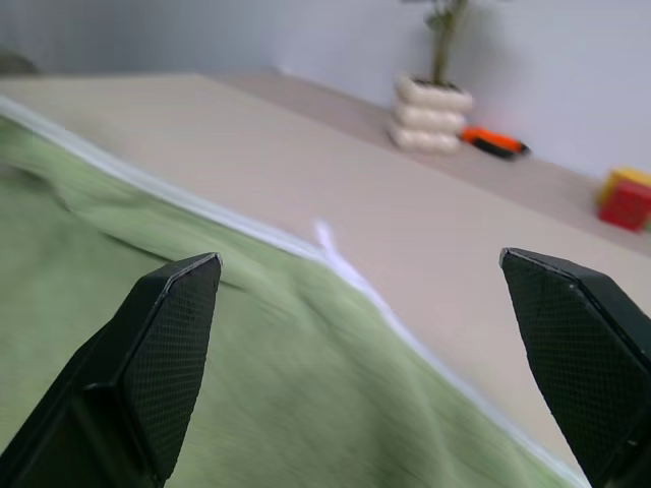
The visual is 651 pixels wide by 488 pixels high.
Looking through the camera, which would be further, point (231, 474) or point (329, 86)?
point (329, 86)

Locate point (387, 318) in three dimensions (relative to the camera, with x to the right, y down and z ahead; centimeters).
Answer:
(3.8, 4.3, 22.8)

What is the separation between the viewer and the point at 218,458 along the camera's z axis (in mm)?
147

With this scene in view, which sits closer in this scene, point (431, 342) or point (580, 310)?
point (580, 310)

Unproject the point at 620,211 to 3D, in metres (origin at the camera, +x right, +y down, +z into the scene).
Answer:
(0.299, -0.032, 0.395)

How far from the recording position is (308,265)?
26.0 centimetres

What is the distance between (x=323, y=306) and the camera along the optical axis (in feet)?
0.749

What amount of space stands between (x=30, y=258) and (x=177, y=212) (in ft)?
0.310

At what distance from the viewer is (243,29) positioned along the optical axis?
81.8 cm

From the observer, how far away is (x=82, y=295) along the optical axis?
20.3 cm

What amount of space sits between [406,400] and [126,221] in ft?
0.648

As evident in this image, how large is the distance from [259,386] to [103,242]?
0.137 meters

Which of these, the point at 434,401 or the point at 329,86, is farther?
the point at 329,86

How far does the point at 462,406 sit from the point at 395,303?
0.072 m

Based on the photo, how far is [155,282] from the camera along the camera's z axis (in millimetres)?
74

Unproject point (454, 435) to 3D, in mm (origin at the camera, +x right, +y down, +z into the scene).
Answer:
(57, 81, 169)

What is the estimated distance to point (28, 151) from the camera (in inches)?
10.47

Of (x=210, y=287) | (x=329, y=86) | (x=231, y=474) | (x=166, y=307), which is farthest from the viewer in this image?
(x=329, y=86)

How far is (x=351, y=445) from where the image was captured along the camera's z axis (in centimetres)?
15.7

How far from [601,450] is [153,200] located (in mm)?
286

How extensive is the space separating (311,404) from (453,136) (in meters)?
0.436

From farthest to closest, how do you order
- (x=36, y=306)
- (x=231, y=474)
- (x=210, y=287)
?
(x=36, y=306) → (x=231, y=474) → (x=210, y=287)

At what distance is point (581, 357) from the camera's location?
7.0 cm
